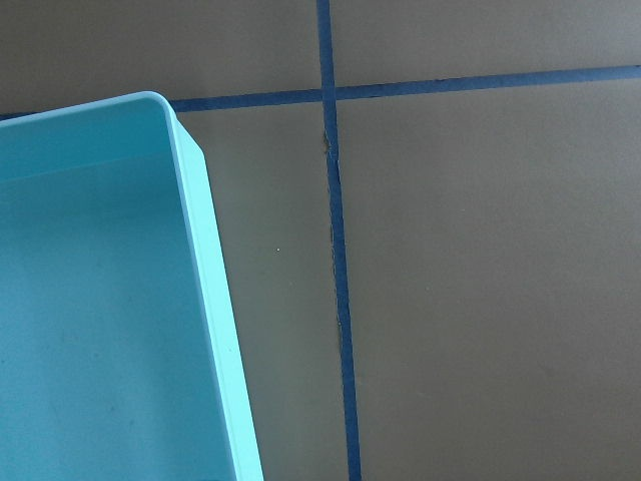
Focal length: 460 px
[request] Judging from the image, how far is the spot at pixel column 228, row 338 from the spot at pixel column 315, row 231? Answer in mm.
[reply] About 107 mm, straight-line.
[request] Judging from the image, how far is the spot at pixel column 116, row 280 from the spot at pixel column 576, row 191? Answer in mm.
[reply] About 375 mm, straight-line.
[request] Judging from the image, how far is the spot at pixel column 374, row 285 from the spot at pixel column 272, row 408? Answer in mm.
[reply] About 129 mm, straight-line.
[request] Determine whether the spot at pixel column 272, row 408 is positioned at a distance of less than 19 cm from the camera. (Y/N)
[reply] N
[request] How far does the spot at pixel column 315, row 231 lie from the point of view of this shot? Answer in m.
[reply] Close to 0.373 m.
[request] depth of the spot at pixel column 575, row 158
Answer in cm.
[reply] Approximately 37.0 cm.
